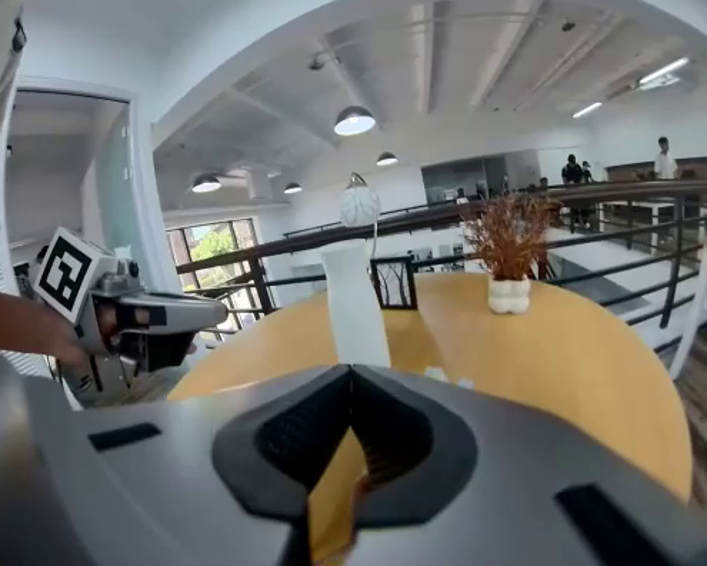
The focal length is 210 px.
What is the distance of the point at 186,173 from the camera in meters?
3.470

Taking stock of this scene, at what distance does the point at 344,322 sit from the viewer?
325 mm

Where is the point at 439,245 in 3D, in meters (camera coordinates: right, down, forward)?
(2.332, -1.004, 5.549)

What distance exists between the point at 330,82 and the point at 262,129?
163.8 cm

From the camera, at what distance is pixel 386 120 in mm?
4613

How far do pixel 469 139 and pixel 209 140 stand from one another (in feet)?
19.754

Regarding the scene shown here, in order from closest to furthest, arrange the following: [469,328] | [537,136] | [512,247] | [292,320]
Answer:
[512,247]
[469,328]
[292,320]
[537,136]

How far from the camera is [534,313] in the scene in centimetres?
39.5

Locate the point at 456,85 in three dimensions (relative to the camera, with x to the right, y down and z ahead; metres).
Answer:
(2.199, -4.098, 3.185)

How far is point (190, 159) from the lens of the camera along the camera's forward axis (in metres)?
3.260

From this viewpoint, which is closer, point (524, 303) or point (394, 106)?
point (524, 303)

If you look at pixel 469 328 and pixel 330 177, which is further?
pixel 330 177

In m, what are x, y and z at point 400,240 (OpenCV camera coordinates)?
(1.302, -1.151, 5.758)

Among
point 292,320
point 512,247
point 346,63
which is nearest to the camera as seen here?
point 512,247

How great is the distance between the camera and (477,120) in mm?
4187

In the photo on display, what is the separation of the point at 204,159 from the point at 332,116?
281.6 cm

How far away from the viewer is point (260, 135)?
3.579 m

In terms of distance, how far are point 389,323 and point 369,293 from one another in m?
0.238

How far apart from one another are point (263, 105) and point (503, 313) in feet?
13.664

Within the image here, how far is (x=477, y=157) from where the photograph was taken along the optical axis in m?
4.656

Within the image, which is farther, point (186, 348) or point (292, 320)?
point (292, 320)

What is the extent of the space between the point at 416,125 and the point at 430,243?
3213 mm

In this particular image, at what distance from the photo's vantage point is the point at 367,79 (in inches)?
115.25
